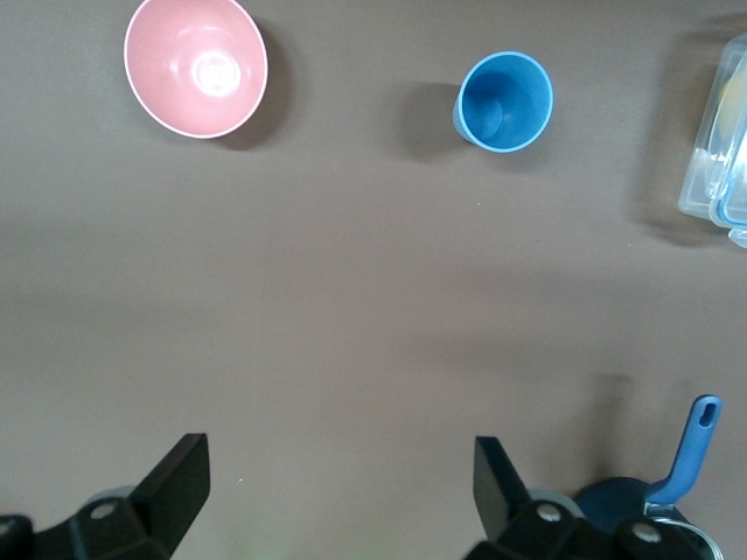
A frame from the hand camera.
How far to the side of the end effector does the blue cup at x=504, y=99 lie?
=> 15.1 cm to the right, approximately.
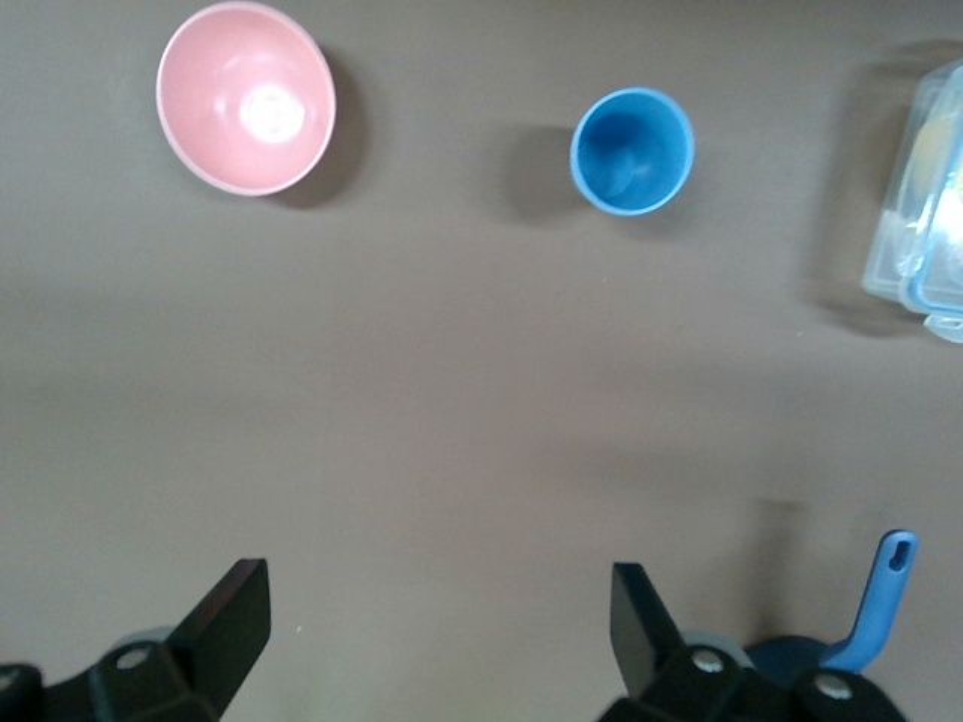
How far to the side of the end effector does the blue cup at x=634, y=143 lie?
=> 13.9 cm to the right, approximately.
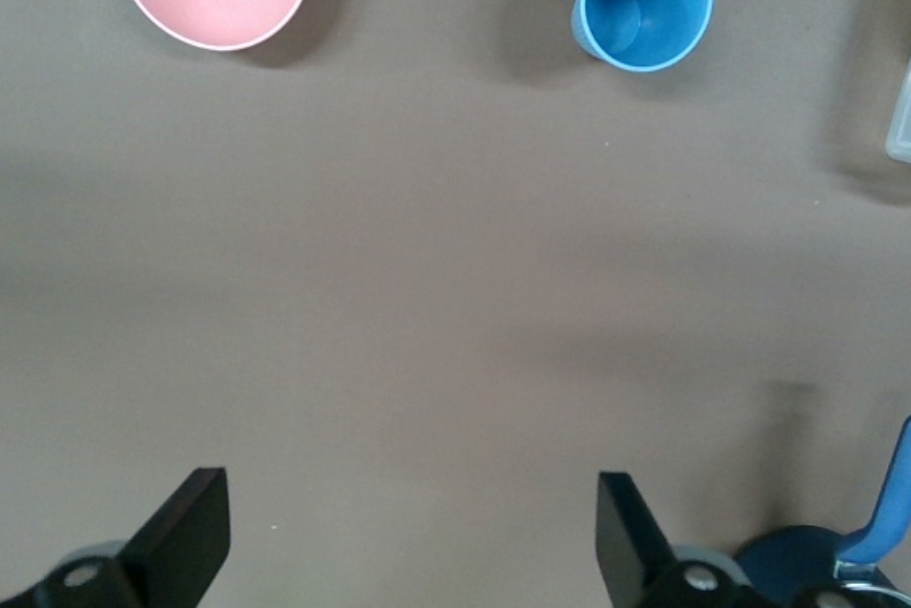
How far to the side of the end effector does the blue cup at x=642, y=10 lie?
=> 15.6 cm to the right, approximately.
